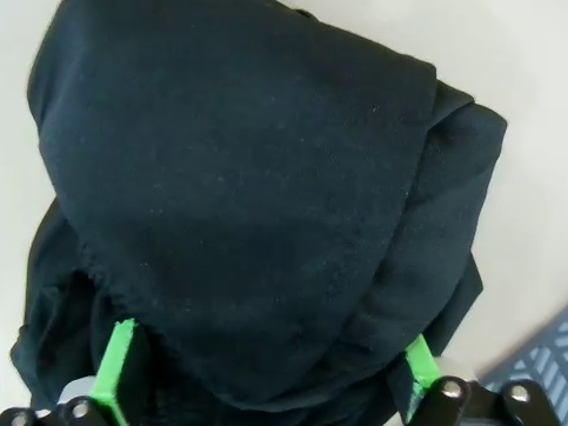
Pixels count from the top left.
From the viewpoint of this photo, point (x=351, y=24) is 15.7 cm away.
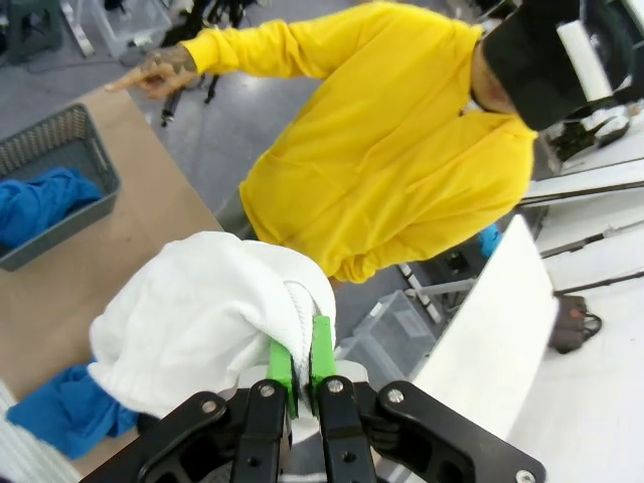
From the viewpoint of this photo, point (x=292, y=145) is 73.4 cm away.
